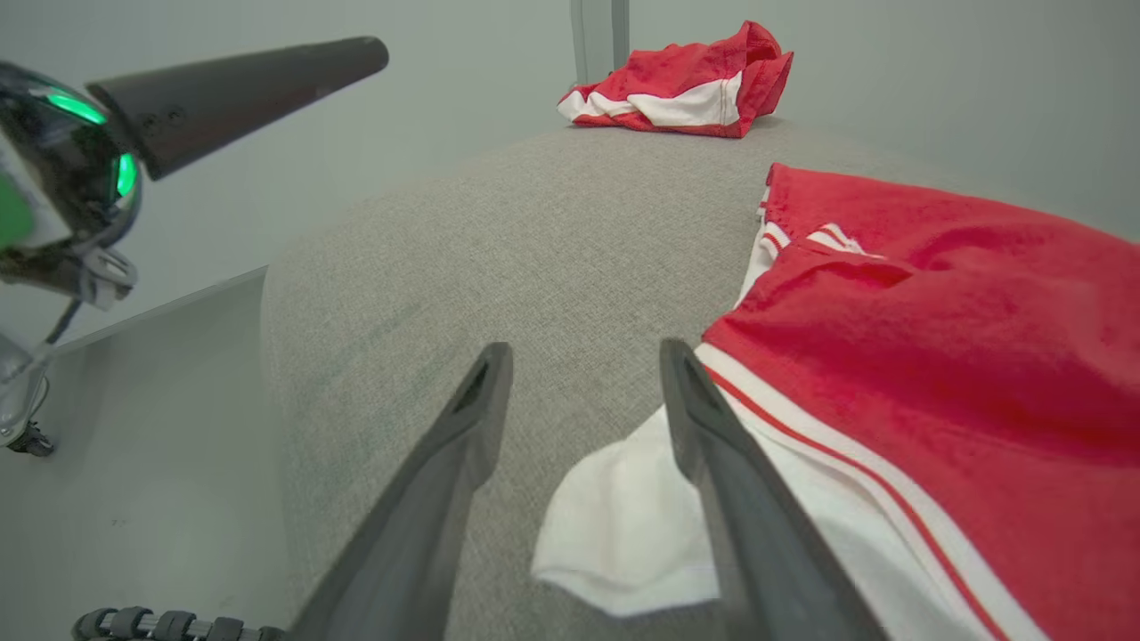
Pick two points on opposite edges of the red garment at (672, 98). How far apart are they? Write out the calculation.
Actual size ≈ 20.2 cm
Endpoints: (576, 124), (789, 67)
Size in the image = sqrt((789 - 576)^2 + (124 - 67)^2) = 220 px
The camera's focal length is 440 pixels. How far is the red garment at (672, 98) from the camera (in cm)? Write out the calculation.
Distance from the camera = focal length * actual size / size in the image = 440 * 20.2 / 220 = 40.4 cm
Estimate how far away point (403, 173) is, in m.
0.91
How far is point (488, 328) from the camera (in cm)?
23.5
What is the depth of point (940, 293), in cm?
13.9
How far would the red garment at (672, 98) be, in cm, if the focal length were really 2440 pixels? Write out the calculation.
Distance from the camera = focal length * actual size / size in the image = 2440 * 20.2 / 220 = 224.0 cm
